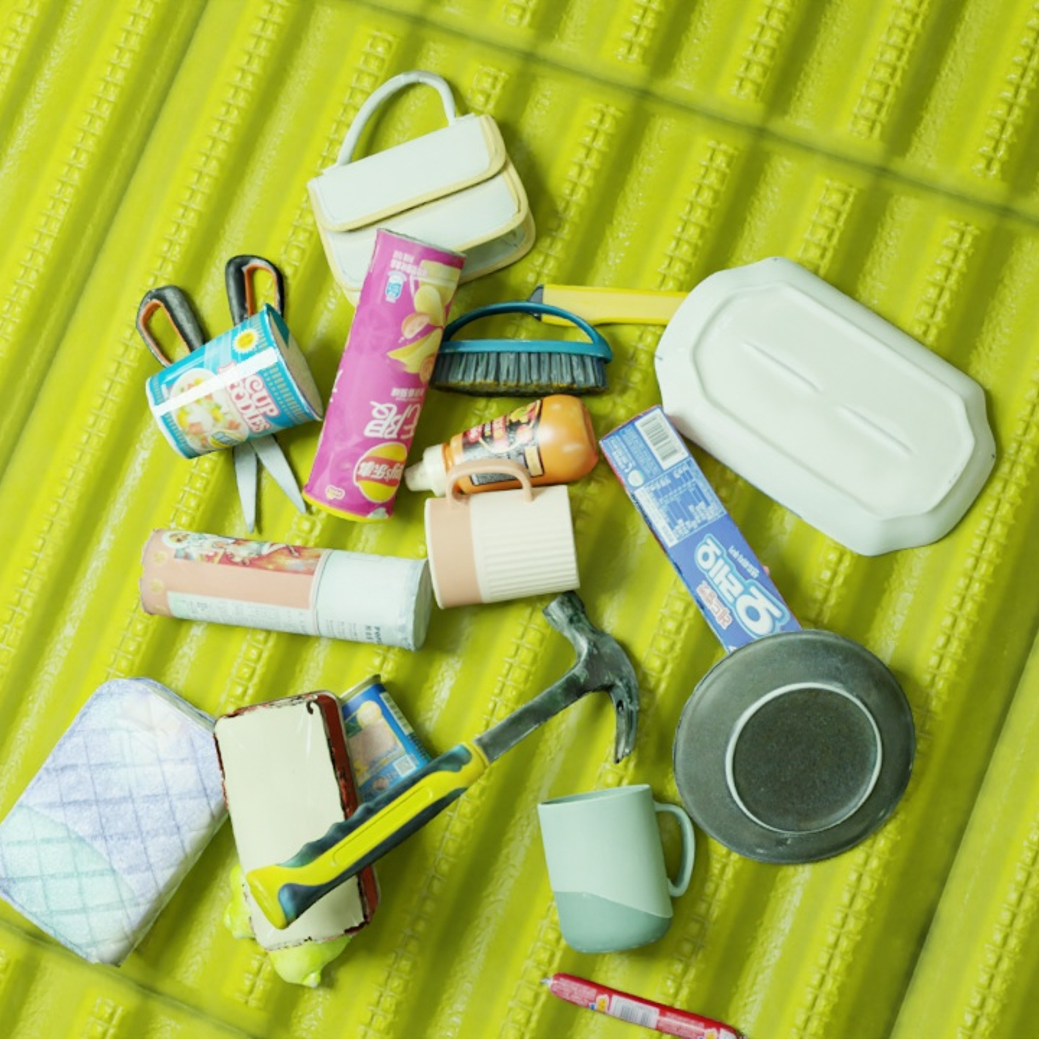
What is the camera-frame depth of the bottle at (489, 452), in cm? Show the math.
Edges: (403, 478), (594, 430)
Physical span across the line of sight ≈ 15.1 cm
Span in pixels = √((594 - 403)² + (478 - 430)²) = 197 px
Focal length ≈ 1320 px
Distance = focal length · physical span / span in pixels = 1320 · 15.1 / 197 = 101.2 cm
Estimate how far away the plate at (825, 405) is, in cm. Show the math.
Edges: (676, 308), (971, 504)
Physical span across the line of sight ≈ 26.5 cm
Span in pixels = √((971 - 676)² + (504 - 308)²) = 354 px
Distance = focal length · physical span / span in pixels = 1320 · 26.5 / 354 = 98.8 cm
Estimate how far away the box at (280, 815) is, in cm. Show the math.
Edges: (271, 701), (322, 940)
Physical span across the line of sight ≈ 17.2 cm
Span in pixels = √((322 - 271)² + (940 - 701)²) = 244 px
Distance = focal length · physical span / span in pixels = 1320 · 17.2 / 244 = 93.0 cm
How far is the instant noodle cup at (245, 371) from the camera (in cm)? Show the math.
Edges: (162, 432), (304, 357)
Physical span across the line of sight ≈ 12.2 cm
Span in pixels = √((304 - 162)² + (432 - 357)²) = 161 px
Distance = focal length · physical span / span in pixels = 1320 · 12.2 / 161 = 100.0 cm
